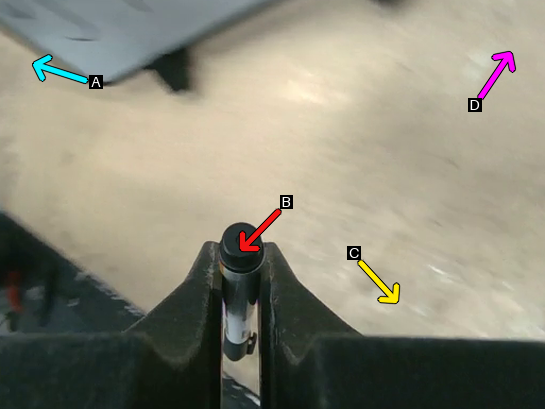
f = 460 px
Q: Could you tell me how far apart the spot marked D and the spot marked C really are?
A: Estimated: 13.4 cm.
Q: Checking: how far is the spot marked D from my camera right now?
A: The spot marked D sits about 21.8 cm away.
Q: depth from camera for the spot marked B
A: The spot marked B sits about 11.1 cm away.
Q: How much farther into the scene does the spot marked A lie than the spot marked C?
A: 19.0 cm, approximately.
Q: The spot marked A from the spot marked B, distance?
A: It comes to 43.5 cm.
